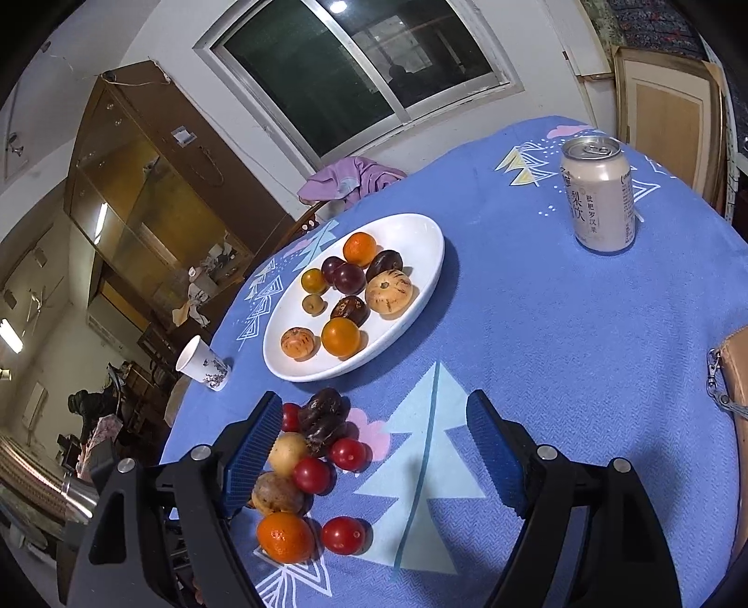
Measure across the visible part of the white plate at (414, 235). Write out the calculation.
True size ~ 24.5 cm
Edges: (271, 371), (439, 227)
Size in the image = sqrt((439 - 271)**2 + (371 - 227)**2) = 221 px
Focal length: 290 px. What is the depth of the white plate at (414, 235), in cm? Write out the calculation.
Depth = focal length * true size / size in the image = 290 * 24.5 / 221 = 32.1 cm
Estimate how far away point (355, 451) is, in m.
0.200
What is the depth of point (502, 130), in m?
0.446
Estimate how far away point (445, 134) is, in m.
1.101
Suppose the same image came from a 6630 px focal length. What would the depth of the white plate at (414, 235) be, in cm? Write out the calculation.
Depth = focal length * true size / size in the image = 6630 * 24.5 / 221 = 735.0 cm
